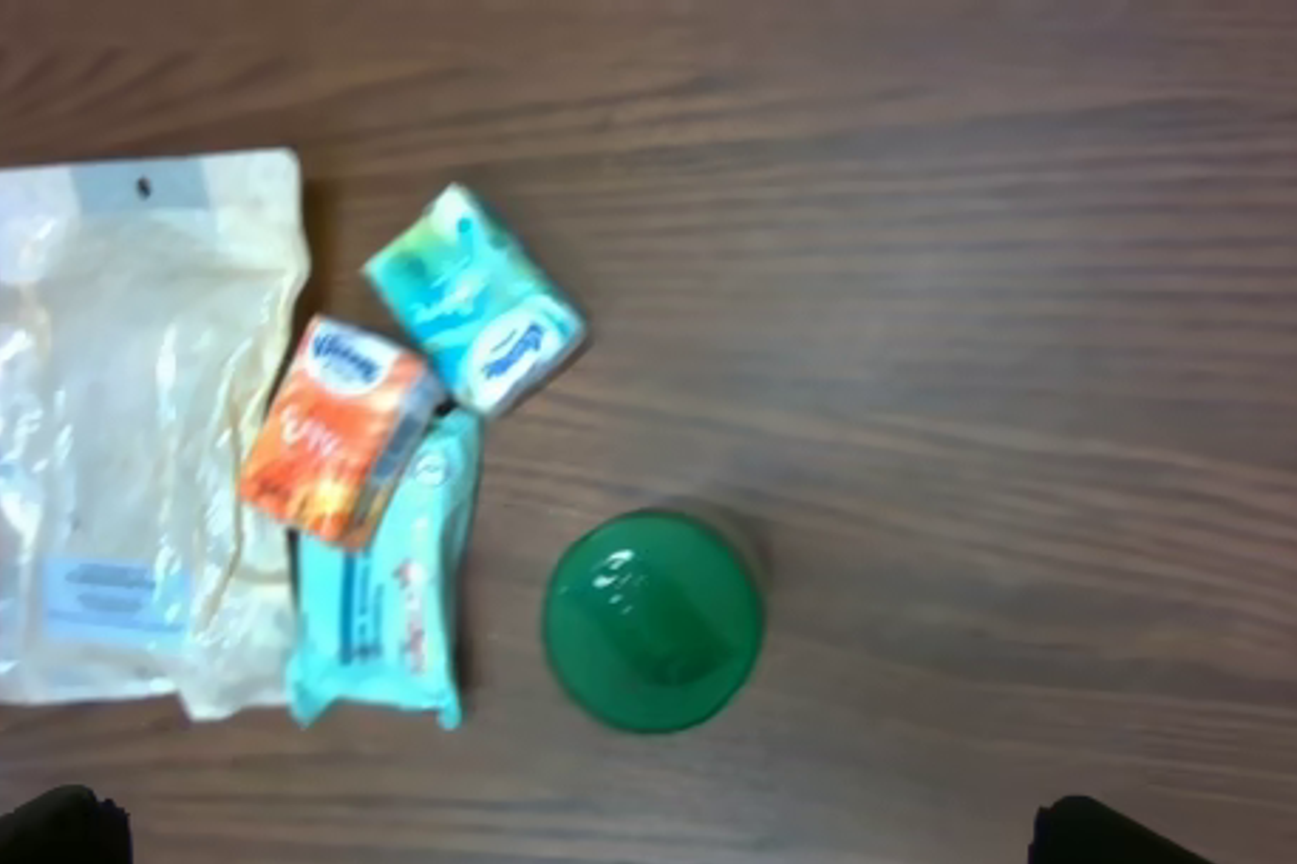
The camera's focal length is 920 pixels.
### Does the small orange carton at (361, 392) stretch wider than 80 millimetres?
No

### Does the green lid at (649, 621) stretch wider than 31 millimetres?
Yes

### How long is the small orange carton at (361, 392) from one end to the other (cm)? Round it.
Roughly 7 centimetres.

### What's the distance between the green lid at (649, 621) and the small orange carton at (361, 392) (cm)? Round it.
Around 14 centimetres, point to point.

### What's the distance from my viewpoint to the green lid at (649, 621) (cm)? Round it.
It's roughly 27 centimetres from the lens.

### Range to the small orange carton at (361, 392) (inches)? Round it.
It's about 13 inches away.

